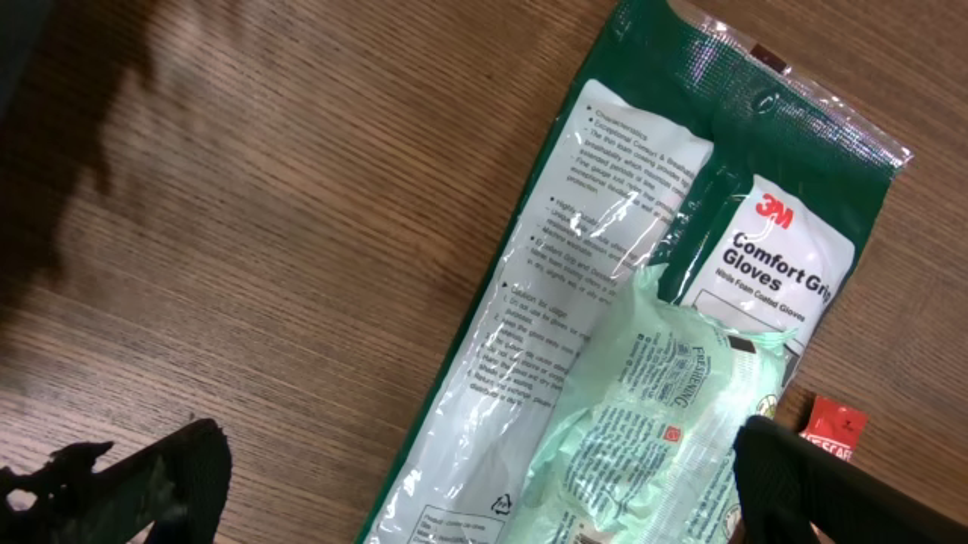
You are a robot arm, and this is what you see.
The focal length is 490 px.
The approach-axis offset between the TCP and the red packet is 8 cm.
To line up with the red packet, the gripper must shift right.
